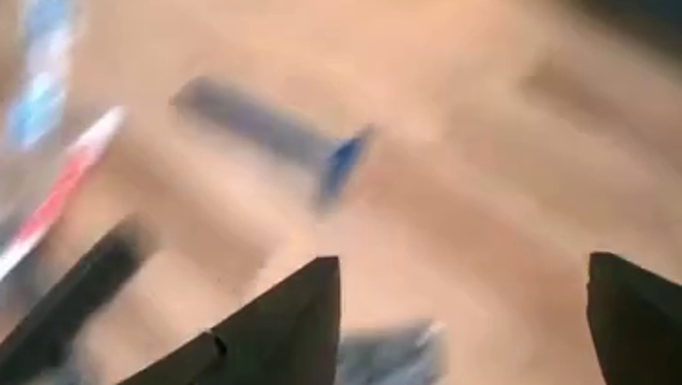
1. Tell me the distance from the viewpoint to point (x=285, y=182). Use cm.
32.6 cm.
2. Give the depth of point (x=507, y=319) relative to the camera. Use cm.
27.2 cm.
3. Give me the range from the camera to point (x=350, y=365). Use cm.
29.2 cm.
